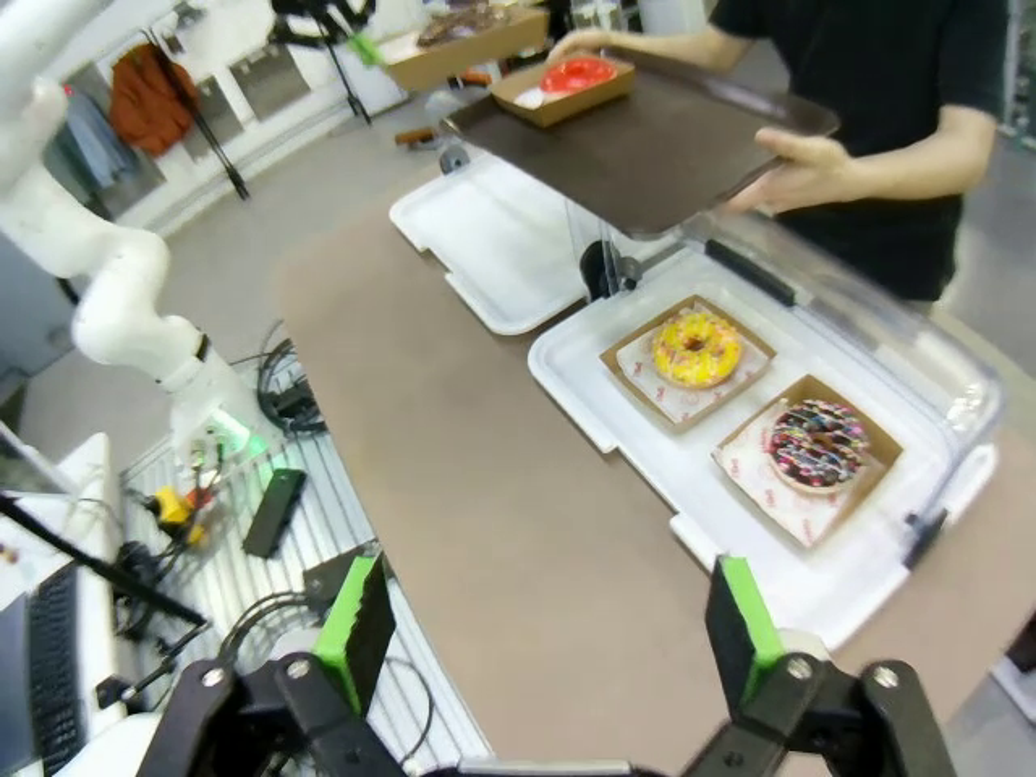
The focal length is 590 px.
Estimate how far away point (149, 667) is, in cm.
71.8
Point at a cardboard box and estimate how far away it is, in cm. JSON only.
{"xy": [418, 68], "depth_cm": 42.1}
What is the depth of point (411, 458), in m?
0.658
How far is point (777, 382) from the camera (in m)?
0.568
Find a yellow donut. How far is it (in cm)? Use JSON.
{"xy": [696, 347], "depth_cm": 60.4}
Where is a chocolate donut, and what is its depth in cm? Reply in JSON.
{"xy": [818, 444], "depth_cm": 48.2}
